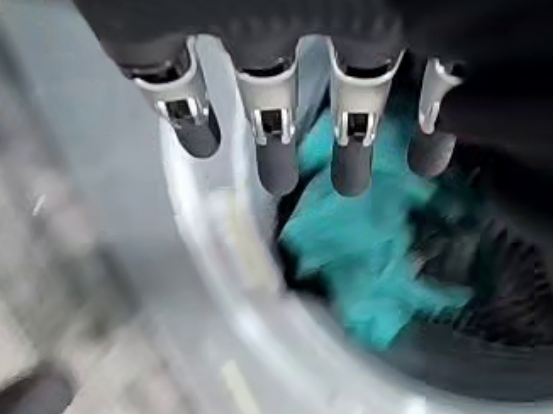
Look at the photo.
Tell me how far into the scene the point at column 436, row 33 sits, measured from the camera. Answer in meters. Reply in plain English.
Relative to the camera, the point at column 436, row 33 sits at a depth of 0.070 m.
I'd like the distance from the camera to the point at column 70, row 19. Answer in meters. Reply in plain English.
The point at column 70, row 19 sits 0.501 m from the camera.
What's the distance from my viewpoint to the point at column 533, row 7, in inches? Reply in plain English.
The point at column 533, row 7 has a depth from the camera of 2.2 in.
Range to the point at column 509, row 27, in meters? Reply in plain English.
The distance between the lens and the point at column 509, row 27 is 0.061 m.
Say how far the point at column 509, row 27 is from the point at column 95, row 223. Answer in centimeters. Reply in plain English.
The point at column 509, row 27 and the point at column 95, row 223 sit about 57.3 cm from each other.
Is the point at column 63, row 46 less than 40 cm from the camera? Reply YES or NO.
NO.
